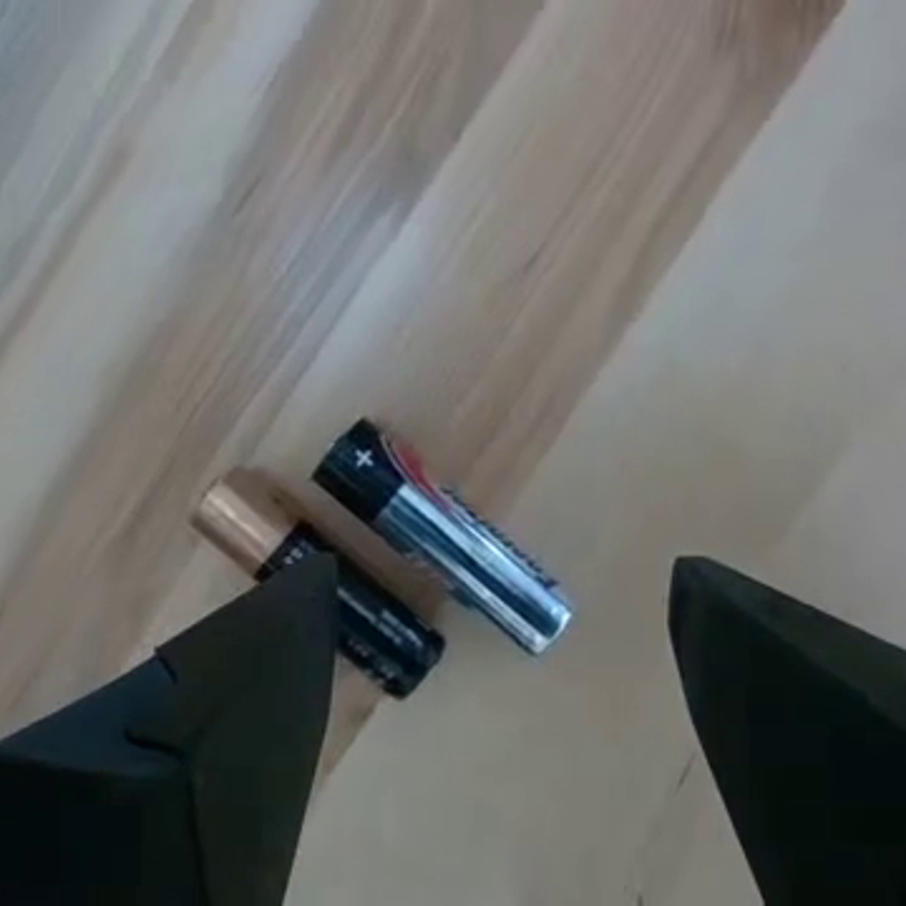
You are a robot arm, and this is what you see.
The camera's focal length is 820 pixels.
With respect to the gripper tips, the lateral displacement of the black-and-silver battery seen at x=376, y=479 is 1.9 cm to the left.
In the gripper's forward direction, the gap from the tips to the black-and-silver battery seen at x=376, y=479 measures 3.1 cm.
